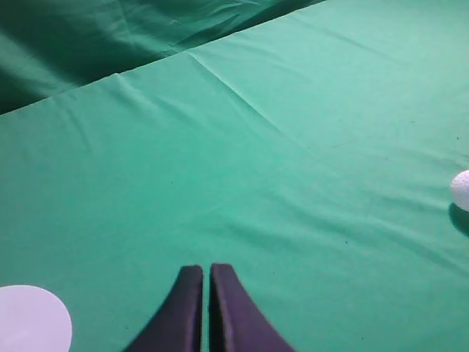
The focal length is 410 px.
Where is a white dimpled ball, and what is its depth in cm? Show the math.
Pixel: (461, 182)
Edge pixels: (459, 174), (459, 207)
Apparent size = 207 − 174 = 33 px
True size ≈ 3.1 cm
Depth = focal length × true size ÷ apparent size = 410 × 3.1 ÷ 33 = 38.5 cm
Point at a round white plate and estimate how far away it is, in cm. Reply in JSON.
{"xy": [0, 349], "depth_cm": 35.1}
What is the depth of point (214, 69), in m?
0.675
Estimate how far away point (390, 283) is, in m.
0.356
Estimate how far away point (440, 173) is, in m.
0.442
